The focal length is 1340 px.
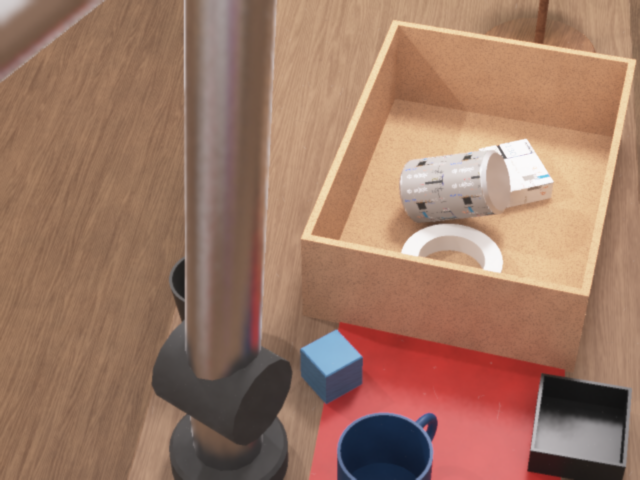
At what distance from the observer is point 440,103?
1.730 meters

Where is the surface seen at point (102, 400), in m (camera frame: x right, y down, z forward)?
(-0.365, 0.269, 2.250)

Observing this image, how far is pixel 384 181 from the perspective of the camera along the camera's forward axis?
1.634 metres

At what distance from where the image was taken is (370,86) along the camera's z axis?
5.177 feet

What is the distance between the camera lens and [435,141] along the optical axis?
1.686 meters

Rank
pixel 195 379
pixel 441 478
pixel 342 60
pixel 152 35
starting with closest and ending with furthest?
pixel 195 379
pixel 441 478
pixel 342 60
pixel 152 35

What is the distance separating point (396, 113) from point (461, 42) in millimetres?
132

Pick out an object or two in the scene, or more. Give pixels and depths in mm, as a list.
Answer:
- tray [580, 429]: 1365 mm
- mug [387, 448]: 1318 mm

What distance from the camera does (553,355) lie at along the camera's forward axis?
1.414 metres

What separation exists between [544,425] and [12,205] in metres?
1.492

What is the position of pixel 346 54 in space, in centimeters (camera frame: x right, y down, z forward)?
(3.6, -25.1, 181.9)

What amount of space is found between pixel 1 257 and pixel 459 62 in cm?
114.4

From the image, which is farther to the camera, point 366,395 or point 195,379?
point 366,395

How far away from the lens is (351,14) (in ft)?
6.180

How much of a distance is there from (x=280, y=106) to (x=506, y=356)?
1.623ft

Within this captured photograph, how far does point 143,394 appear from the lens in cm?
225.9

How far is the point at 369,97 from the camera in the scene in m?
1.573

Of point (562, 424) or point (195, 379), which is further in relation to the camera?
point (562, 424)
